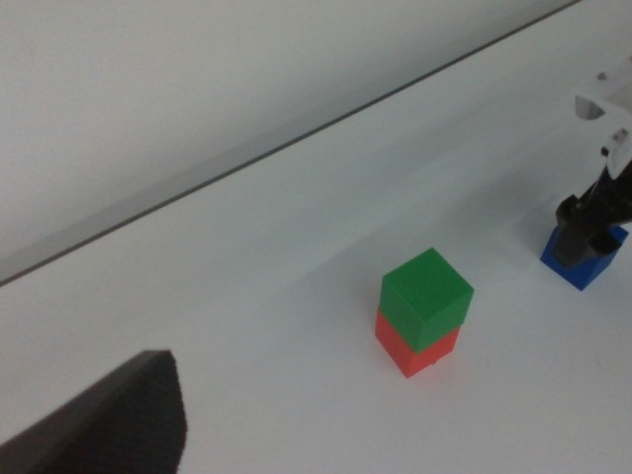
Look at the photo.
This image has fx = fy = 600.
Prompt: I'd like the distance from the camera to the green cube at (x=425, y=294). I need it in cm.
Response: 44.0 cm

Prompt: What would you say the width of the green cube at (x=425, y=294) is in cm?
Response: 6.4 cm

